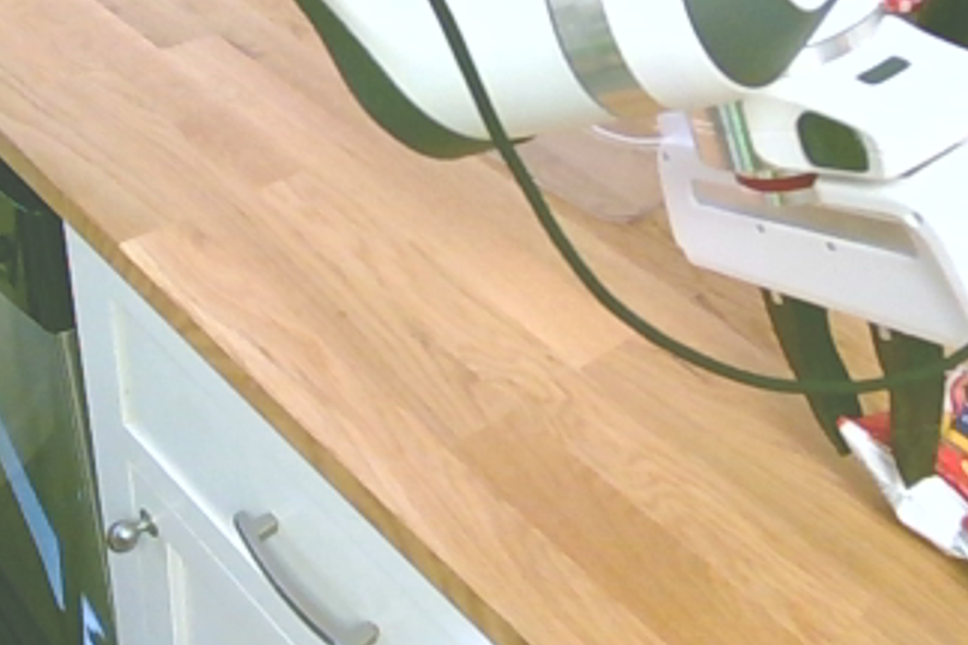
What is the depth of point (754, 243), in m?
0.531
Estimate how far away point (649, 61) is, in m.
0.361
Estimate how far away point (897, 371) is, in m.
0.493
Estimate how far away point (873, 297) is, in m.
0.470
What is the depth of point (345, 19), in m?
0.403
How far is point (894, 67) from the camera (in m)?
0.430
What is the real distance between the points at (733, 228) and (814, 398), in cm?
9.7
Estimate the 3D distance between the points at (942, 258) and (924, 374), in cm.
9.0
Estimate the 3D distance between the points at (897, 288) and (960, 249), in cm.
4.7
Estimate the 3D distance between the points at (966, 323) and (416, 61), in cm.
22.4
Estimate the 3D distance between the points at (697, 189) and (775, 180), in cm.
8.4
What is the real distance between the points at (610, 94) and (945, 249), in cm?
13.7
